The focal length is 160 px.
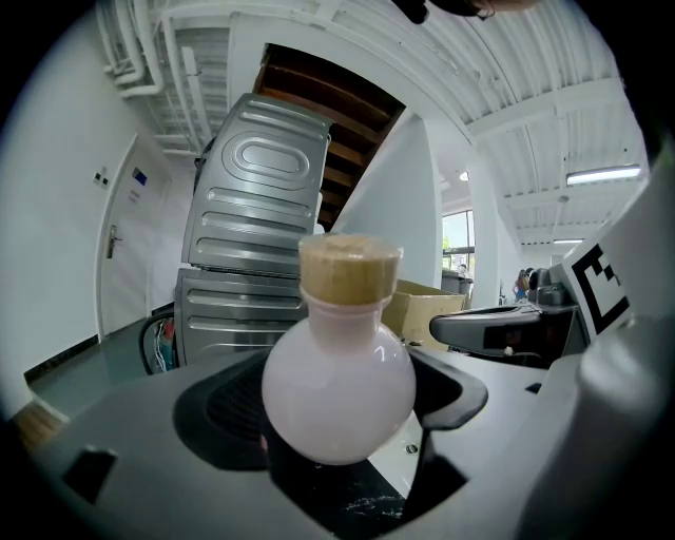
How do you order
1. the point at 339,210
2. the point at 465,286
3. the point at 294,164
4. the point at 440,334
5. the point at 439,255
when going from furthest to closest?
1. the point at 339,210
2. the point at 465,286
3. the point at 439,255
4. the point at 294,164
5. the point at 440,334

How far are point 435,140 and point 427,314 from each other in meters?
1.702

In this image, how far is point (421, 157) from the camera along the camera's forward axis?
1.044 m

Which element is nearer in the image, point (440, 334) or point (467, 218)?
point (440, 334)

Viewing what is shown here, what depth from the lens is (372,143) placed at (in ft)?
4.319

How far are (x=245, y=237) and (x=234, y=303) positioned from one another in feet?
0.757

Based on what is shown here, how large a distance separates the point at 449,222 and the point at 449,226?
11.8cm

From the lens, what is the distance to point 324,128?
624 millimetres

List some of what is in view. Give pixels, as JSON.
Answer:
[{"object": "pale corked bottle", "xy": [338, 384]}]

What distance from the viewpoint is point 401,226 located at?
3.987 ft

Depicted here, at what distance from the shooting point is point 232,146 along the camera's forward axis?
44.9 centimetres

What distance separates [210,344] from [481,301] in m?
2.017

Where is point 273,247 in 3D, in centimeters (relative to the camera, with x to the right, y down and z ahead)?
(-23.2, -8.6, 55.1)

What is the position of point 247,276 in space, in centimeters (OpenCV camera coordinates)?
(-31.6, 2.0, 51.3)

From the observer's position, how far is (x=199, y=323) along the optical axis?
43.3cm

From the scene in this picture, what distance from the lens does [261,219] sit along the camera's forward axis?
525 millimetres

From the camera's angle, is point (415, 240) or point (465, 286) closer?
point (415, 240)

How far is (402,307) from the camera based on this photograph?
501mm
